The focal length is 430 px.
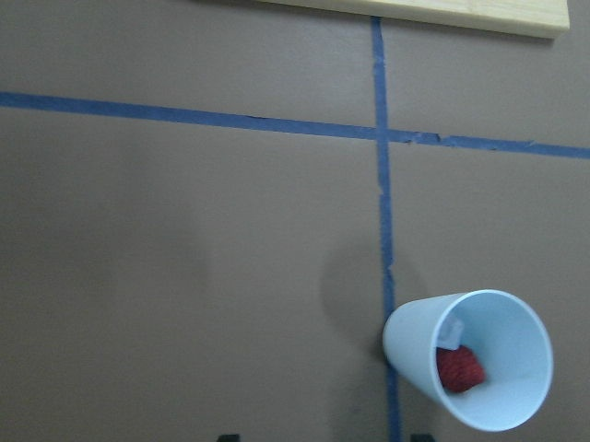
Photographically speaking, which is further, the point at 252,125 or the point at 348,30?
the point at 348,30

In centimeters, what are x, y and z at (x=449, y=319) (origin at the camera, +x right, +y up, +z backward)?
(10.5, -6.5, -29.3)

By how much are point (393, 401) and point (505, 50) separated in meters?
0.30

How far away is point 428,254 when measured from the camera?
0.32 m

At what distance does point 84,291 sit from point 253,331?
0.11 metres

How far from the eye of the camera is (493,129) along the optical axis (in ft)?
1.15

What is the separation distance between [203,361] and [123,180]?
0.424 feet

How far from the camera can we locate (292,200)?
0.31 m

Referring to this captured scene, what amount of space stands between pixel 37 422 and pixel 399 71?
1.135 feet

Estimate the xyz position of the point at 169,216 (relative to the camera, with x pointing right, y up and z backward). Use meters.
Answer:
(-0.084, 0.004, -0.286)

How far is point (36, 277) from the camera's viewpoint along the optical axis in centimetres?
26.4

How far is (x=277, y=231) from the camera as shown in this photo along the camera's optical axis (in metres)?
0.30

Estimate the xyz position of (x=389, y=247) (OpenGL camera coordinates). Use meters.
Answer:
(0.070, -0.018, -0.318)

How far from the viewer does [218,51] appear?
1.005 feet

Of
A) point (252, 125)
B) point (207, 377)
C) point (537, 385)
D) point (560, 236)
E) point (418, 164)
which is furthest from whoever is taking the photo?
point (560, 236)

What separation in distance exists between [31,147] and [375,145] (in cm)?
23.5

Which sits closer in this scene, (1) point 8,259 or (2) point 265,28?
(1) point 8,259

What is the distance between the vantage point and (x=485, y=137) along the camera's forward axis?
1.142 feet

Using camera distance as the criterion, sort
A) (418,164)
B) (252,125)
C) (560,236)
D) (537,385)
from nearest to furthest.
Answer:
1. (537,385)
2. (252,125)
3. (418,164)
4. (560,236)

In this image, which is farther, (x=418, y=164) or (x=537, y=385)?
(x=418, y=164)

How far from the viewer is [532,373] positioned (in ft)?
0.83

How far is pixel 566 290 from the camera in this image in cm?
34.8

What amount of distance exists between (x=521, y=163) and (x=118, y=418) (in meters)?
0.35
